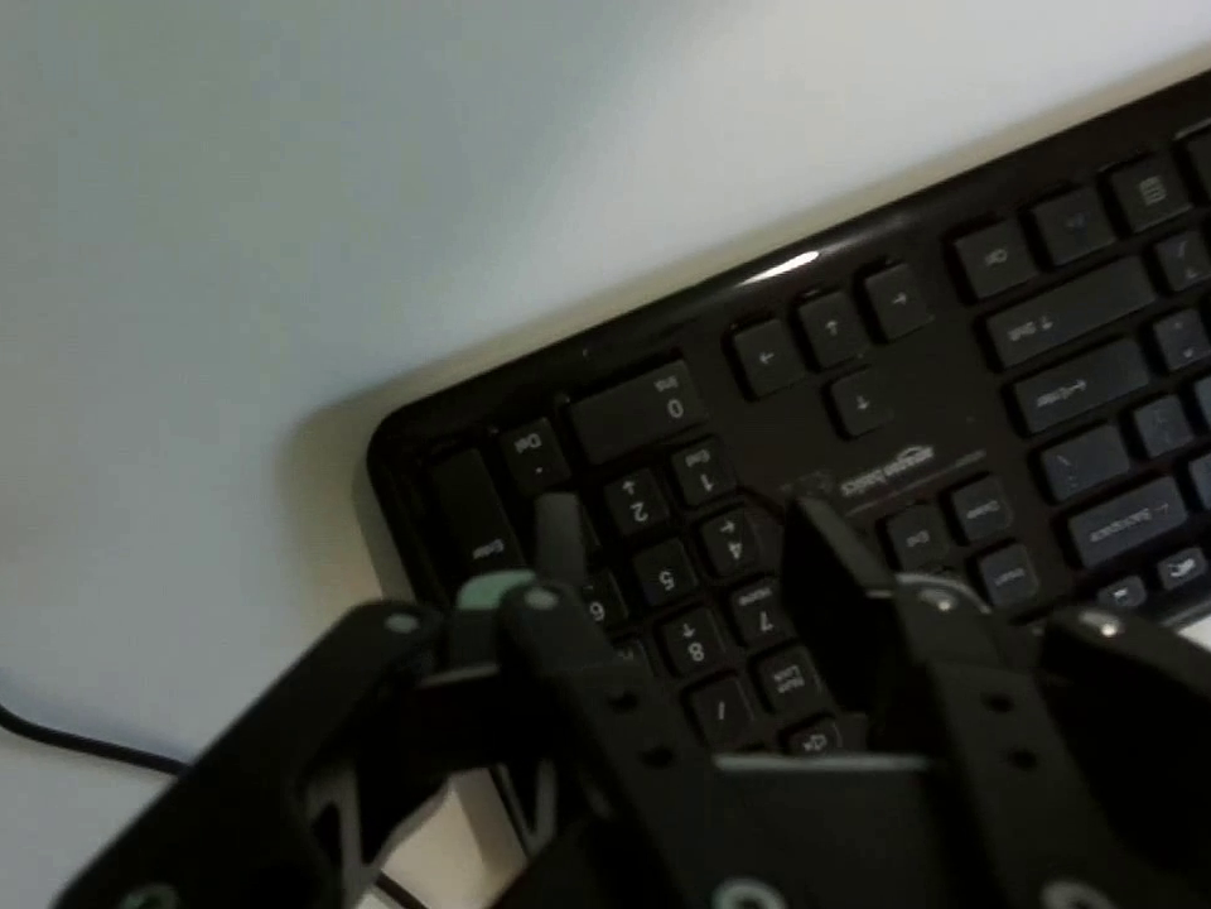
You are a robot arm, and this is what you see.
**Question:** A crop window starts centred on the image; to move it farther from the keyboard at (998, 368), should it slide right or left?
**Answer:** Left

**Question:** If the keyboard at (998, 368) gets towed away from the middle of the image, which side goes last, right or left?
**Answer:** Left

